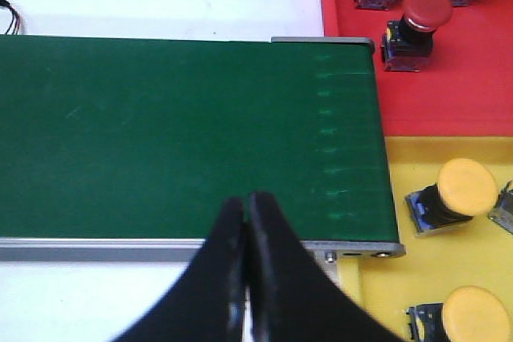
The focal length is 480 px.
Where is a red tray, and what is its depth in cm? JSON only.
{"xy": [489, 83], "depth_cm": 43.0}
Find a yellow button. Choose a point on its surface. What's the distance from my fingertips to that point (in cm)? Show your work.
Where the fingertips would meet: pixel (256, 233), depth ≈ 11.7 cm
Yellow button: pixel (476, 322), depth ≈ 26.9 cm
Ahead = object depth − fingertip depth = 26.9 − 11.7 = 15.2 cm
Right of the fingertips ≈ 12.6 cm
Down from the fingertips ≈ 9.0 cm
Distance = √(ahead² + right² + down²) = √(15.2² + 12.6² + 9.0²) = 21.7 cm
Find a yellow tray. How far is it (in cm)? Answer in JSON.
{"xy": [480, 254], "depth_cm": 36.0}
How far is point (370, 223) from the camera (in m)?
0.302
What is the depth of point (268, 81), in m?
0.348
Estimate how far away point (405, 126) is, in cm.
37.6
